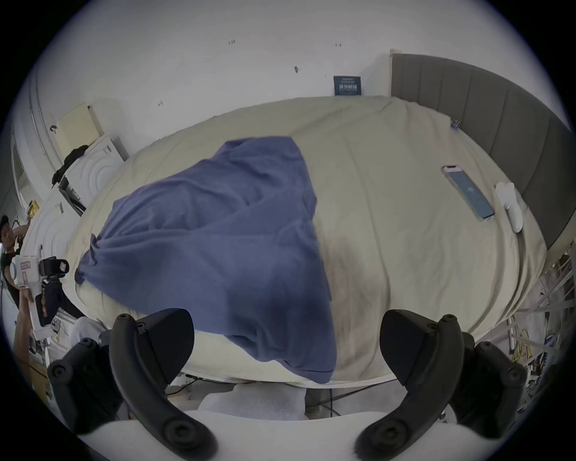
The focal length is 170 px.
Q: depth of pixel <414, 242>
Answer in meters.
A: 0.180 m.
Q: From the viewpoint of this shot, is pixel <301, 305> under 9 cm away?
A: No.
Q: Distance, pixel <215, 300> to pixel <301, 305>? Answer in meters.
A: 0.113 m.
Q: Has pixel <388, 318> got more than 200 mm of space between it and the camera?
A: No.
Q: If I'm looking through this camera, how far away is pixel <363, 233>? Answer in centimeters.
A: 20.1 cm.
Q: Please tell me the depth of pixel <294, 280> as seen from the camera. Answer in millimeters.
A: 176 mm.
